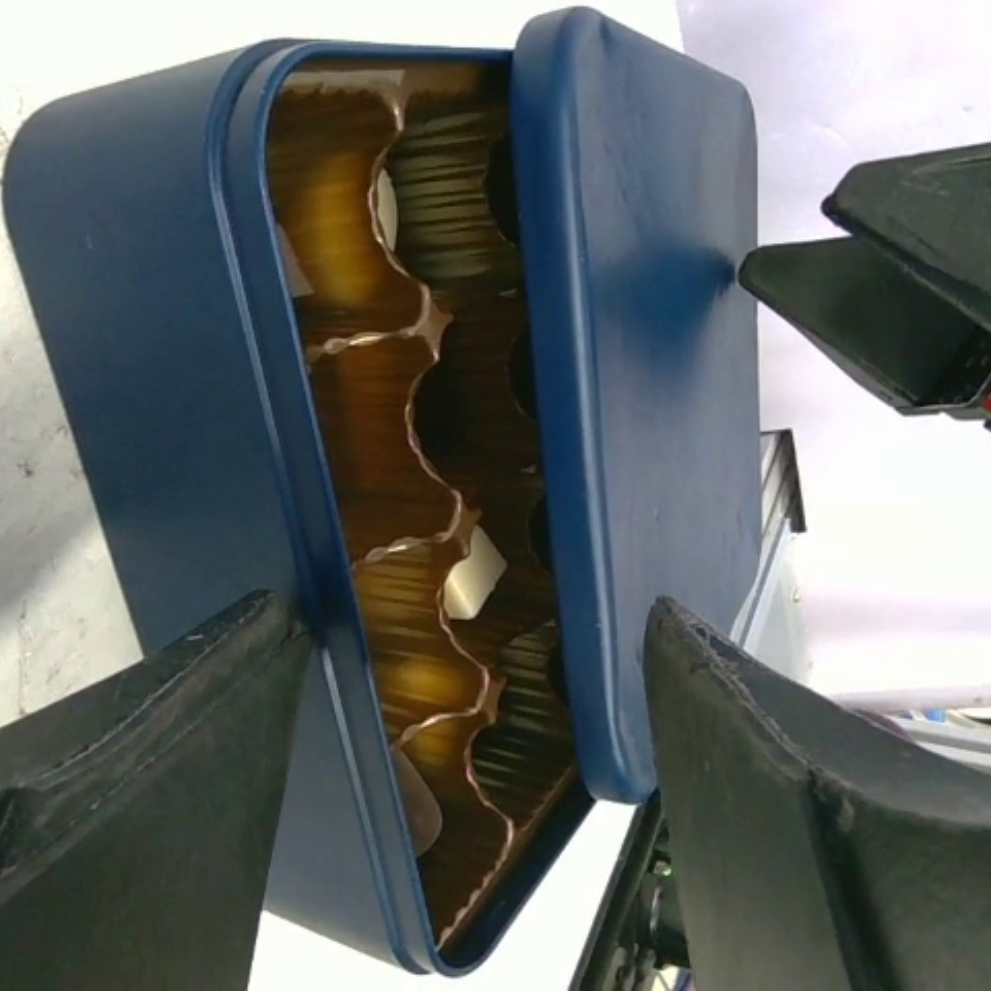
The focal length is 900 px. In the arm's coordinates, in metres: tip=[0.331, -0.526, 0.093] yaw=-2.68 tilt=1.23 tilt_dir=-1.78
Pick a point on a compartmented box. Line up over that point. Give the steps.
Compartmented box: pixel (380, 252)
Spot straight below the gripper: (167, 574)
Offset right in the picture ≈ 0.016 m
Offset up in the picture ≈ 0.065 m
Picture right, in the arm's axes = (cos(yaw), sin(yaw)) = (cos(-2.68), sin(-2.68)) = (-0.895, -0.445)
Picture up, in the arm's axes = (-sin(yaw), cos(yaw)) = (0.445, -0.895)
Move = offset right * picture right + offset up * picture up = 0.016 * (-0.895, -0.445) + 0.065 * (0.445, -0.895) = (0.015, -0.065) m
Goal = tip + move = (0.331, -0.526) + (0.015, -0.065) = (0.346, -0.591) m
Distance to move = sqrt(0.015^2 + (-0.065)^2) = 0.067 m
Lined up already (within 0.02 m)? 0.067 >= 0.02, so no
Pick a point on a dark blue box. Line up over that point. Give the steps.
Dark blue box: pixel (149, 252)
Spot straight below the gripper: (167, 574)
Offset right in the picture ≈ -0.032 m
Offset up in the picture ≈ 0.056 m
Picture right, in the arm's axes = (cos(yaw), sin(yaw)) = (cos(-2.68), sin(-2.68)) = (-0.895, -0.445)
Picture up, in the arm's axes = (-sin(yaw), cos(yaw)) = (0.445, -0.895)
Move = offset right * picture right + offset up * picture up = -0.032 * (-0.895, -0.445) + 0.056 * (0.445, -0.895) = (0.054, -0.036) m
Goal = tip + move = (0.331, -0.526) + (0.054, -0.036) = (0.385, -0.562) m
Distance to move = sqrt(0.054^2 + (-0.036)^2) = 0.065 m
Lined up already (within 0.02 m)? 0.065 >= 0.02, so no
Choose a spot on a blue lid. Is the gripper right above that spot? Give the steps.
Blue lid: pixel (630, 118)
Spot straight below the gripper: (167, 574)
Offset right in the picture ≈ 0.067 m
Offset up in the picture ≈ 0.102 m
Picture right, in the arm's axes = (cos(yaw), sin(yaw)) = (cos(-2.68), sin(-2.68)) = (-0.895, -0.445)
Picture up, in the arm's axes = (-sin(yaw), cos(yaw)) = (0.445, -0.895)
Move = offset right * picture right + offset up * picture up = 0.067 * (-0.895, -0.445) + 0.102 * (0.445, -0.895) = (-0.015, -0.121) m
Goal = tip + move = (0.331, -0.526) + (-0.015, -0.121) = (0.316, -0.647) m
Distance to move = sqrt((-0.015)^2 + (-0.121)^2) = 0.122 m
Lined up (within 0.02 m)? 0.122 >= 0.02, so no
